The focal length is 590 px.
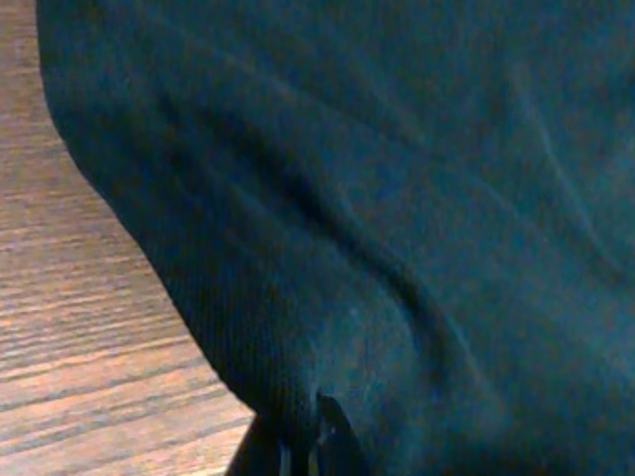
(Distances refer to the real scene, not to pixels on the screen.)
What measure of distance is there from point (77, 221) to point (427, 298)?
10.4 cm

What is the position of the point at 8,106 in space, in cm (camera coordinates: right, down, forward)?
(-8.1, -3.4, 15.2)

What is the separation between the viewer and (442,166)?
0.185m

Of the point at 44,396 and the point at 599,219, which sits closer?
the point at 44,396

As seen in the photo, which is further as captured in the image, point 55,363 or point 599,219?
point 599,219

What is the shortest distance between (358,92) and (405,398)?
9.4 cm

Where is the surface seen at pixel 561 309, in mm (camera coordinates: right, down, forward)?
(81, 24, 199)

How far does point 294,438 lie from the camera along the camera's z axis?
0.079 meters

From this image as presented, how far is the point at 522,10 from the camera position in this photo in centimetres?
18.8

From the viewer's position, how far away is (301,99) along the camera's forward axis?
171 mm

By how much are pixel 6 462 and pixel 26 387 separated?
0.066ft

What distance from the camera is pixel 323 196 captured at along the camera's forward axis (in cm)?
17.2

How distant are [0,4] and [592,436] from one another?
0.226 m

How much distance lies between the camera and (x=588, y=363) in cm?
20.4

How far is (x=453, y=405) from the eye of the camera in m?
0.190

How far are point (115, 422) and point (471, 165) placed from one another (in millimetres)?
130

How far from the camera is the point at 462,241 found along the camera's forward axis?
0.186m

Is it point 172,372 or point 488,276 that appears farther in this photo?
point 488,276

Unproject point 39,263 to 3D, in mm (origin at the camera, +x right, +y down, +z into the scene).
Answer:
(-74, 7, 156)

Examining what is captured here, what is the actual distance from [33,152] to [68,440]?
0.256ft

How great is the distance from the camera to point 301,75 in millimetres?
170
